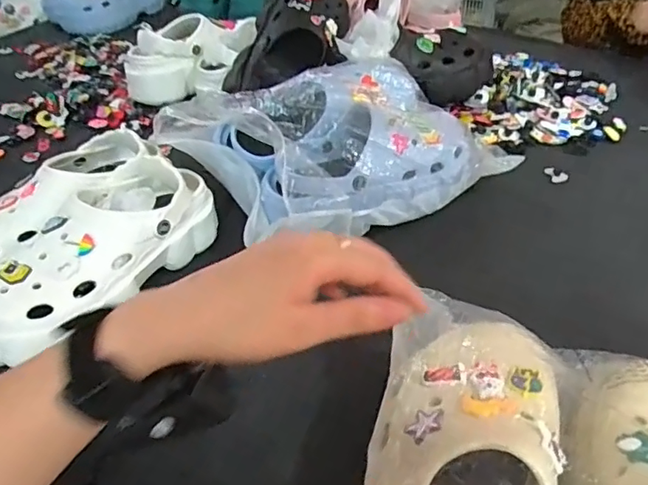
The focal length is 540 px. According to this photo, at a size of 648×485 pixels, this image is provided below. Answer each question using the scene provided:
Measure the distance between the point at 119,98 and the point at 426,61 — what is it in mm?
497

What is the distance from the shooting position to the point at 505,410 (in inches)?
12.77

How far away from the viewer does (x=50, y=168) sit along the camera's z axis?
0.582m

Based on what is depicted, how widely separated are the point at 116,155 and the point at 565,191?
559 millimetres

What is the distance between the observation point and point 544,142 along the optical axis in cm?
72.1

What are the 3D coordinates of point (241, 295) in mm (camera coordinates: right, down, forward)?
(-40, 26, 258)

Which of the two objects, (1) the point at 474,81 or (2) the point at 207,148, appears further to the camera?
(1) the point at 474,81

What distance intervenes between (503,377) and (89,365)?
0.248 m

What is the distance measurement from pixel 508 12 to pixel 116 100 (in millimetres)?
2279

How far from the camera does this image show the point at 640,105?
2.531 ft

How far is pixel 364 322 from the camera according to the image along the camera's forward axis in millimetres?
282

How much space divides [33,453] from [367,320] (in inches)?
7.22

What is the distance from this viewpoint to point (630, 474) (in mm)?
286

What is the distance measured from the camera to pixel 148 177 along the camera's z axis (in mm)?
585

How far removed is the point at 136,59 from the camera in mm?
851

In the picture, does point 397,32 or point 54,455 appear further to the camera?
point 397,32

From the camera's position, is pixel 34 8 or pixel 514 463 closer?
pixel 514 463

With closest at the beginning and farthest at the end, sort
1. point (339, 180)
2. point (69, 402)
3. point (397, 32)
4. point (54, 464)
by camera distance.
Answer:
point (69, 402) → point (54, 464) → point (339, 180) → point (397, 32)

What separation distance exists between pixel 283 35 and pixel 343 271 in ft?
1.796

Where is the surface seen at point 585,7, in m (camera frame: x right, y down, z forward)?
(0.487, -0.439, 1.001)

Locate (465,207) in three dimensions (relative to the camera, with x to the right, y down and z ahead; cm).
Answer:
(16.8, -4.2, 63.9)

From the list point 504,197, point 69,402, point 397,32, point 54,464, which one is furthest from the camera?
point 397,32

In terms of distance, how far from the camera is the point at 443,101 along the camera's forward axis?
2.572ft
